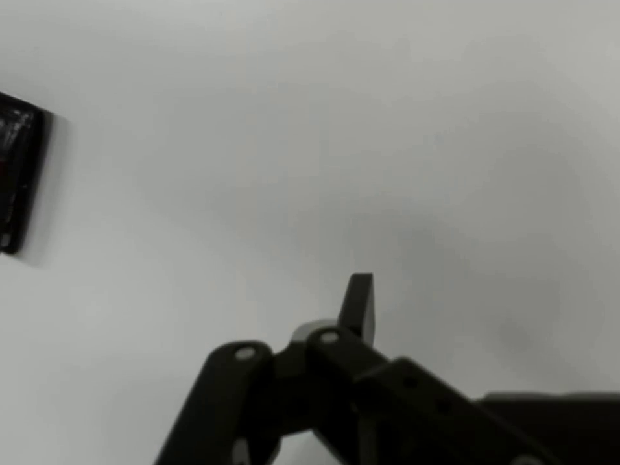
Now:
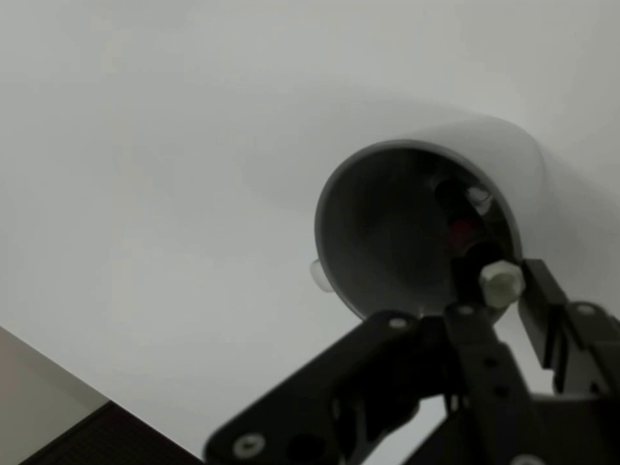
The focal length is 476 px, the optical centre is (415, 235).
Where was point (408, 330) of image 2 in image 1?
on the gripper
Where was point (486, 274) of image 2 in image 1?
moved
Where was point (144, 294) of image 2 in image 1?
out of view
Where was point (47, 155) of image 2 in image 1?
out of view
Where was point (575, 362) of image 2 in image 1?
on the gripper
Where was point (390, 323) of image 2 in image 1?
on the gripper
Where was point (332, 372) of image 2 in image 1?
on the gripper
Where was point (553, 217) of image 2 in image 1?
out of view
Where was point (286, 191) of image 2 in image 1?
out of view
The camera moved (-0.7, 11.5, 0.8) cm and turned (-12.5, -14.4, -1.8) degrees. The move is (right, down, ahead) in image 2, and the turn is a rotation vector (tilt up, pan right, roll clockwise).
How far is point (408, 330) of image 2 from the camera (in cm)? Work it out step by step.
Same point in image 1: it moves with the camera, so can't triangulate
Depth ≈ 11.7 cm
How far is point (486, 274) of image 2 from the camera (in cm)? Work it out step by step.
Same point in image 1: it moved, so can't triangulate
Depth ≈ 15.5 cm
